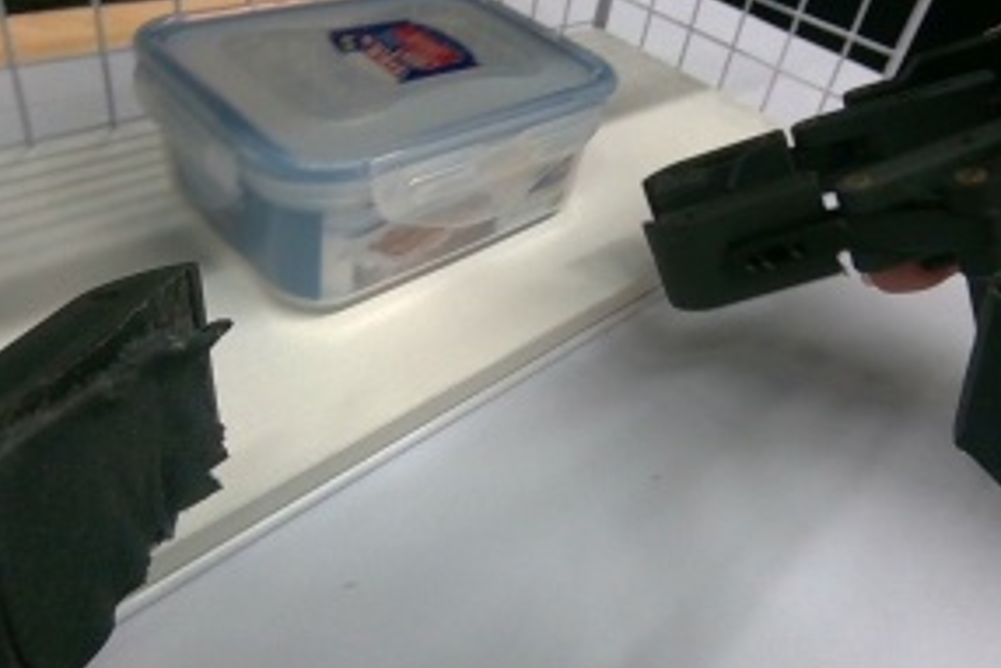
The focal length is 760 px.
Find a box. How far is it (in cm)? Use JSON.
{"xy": [376, 117], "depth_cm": 19.0}
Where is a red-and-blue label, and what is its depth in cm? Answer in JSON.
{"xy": [418, 54], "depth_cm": 22.1}
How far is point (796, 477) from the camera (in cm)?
20.8
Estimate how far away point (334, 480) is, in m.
0.177
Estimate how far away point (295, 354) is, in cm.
19.2
